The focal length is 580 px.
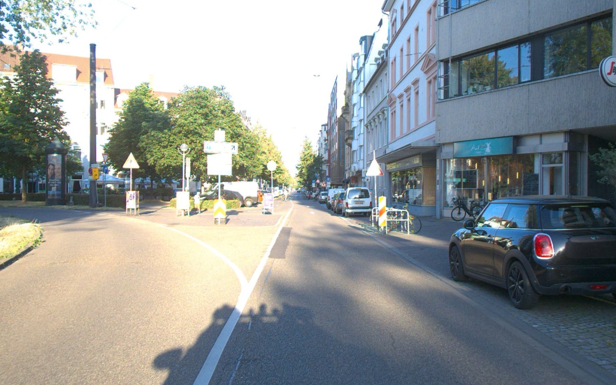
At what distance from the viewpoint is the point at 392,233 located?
852 inches

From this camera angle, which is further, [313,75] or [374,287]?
[313,75]

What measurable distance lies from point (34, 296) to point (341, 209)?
1293 inches

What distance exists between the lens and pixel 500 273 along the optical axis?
8.19 metres

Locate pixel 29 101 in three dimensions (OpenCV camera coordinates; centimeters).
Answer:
(-2356, -737, 4955)

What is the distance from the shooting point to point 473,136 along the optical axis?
26437 millimetres

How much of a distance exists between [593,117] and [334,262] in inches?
525

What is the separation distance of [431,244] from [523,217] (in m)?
8.88

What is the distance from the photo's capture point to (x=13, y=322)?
7.05 meters

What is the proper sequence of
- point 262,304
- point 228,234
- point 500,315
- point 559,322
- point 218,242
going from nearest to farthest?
1. point 559,322
2. point 500,315
3. point 262,304
4. point 218,242
5. point 228,234

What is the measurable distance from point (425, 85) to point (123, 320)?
28.5 metres

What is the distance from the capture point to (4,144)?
156 ft

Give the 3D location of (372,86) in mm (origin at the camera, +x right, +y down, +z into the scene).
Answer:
(6391, -10054, 57373)

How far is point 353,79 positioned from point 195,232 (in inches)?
2125

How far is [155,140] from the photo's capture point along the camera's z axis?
152 feet

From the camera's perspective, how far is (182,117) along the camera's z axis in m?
46.6

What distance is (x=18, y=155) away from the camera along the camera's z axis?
4705 cm

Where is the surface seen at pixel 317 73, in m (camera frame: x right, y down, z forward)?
(0.58, -7.07, 36.23)

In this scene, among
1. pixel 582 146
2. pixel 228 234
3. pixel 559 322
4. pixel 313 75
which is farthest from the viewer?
pixel 313 75

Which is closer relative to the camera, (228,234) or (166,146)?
(228,234)

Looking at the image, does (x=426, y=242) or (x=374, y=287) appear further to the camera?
(x=426, y=242)

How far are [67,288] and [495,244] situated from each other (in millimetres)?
6738

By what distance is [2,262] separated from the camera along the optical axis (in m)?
12.5
